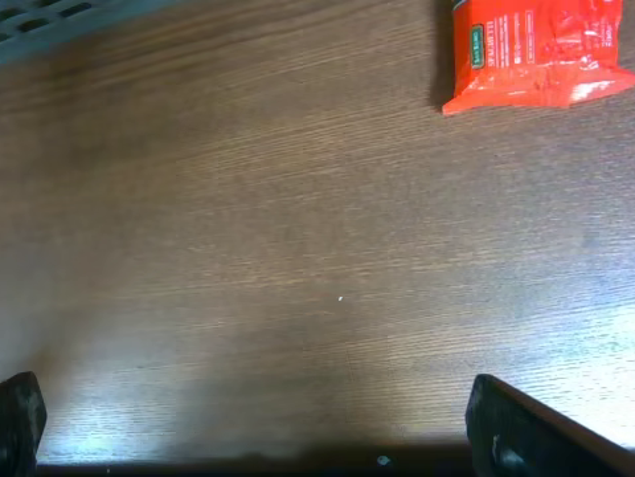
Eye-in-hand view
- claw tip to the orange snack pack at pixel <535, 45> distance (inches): 10.0
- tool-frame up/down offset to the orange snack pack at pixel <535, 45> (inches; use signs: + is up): 2.8
